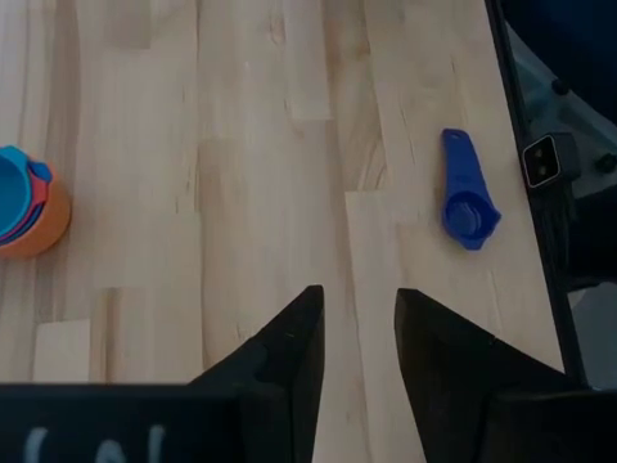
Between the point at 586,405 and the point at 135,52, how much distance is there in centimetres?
48.4

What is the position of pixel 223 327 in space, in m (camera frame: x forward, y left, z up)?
(0.371, 0.075, -0.085)

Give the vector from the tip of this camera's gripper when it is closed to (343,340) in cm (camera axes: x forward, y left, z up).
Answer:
(26.9, -1.7, -7.9)

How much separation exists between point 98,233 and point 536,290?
1.388ft

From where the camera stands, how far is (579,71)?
2.920 feet

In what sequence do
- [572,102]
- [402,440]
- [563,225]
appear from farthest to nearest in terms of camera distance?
1. [572,102]
2. [563,225]
3. [402,440]

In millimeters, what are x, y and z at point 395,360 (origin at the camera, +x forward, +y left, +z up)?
(377, -80, -119)

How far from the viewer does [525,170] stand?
0.431 m

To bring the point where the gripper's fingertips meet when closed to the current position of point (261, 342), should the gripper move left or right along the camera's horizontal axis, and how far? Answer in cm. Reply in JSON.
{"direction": "left", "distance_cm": 2.3}

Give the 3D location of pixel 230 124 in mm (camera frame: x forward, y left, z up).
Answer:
(420, 77, 107)

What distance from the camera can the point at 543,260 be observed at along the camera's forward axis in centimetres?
41.5

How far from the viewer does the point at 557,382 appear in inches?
2.32

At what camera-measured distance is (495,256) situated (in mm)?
412

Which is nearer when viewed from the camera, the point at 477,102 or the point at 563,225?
the point at 563,225

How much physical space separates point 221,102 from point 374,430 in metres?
0.344

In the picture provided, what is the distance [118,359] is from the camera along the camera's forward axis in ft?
1.168

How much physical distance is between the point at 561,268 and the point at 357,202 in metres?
0.219

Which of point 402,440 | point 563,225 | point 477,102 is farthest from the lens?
point 477,102

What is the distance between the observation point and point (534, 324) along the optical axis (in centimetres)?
39.7

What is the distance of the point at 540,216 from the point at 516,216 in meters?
0.025

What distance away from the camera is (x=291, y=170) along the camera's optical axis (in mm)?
414

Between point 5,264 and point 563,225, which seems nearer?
point 5,264

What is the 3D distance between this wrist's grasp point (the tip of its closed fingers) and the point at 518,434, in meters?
0.059

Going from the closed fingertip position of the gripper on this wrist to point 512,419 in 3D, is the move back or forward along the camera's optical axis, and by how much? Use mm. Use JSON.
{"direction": "back", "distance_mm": 57}

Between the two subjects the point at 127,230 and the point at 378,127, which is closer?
the point at 127,230

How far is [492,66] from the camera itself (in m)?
0.471

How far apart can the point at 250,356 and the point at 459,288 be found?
1.211 feet
